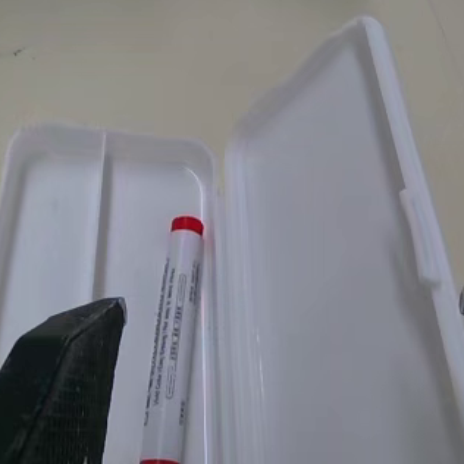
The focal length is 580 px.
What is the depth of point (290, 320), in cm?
20.0
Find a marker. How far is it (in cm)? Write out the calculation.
Pixel: (165, 414)
Edges: (148, 392), (185, 396)
Size in the image = √((185 − 148)² + (396 − 392)²) = 37 px
Physical size ≈ 1.3 cm
Depth = focal length × physical size ÷ size in the image = 580 × 1.3 ÷ 37 = 20.4 cm
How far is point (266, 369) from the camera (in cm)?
21.0
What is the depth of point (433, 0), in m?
0.394
